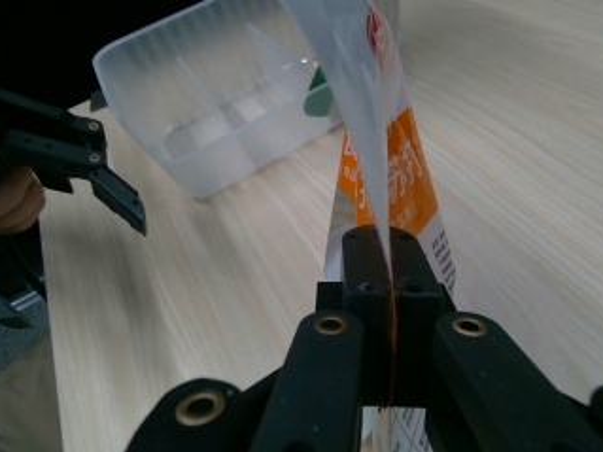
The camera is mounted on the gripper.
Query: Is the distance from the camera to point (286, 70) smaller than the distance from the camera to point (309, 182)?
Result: no
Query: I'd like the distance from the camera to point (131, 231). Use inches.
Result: 13.9
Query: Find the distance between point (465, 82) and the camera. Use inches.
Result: 14.3
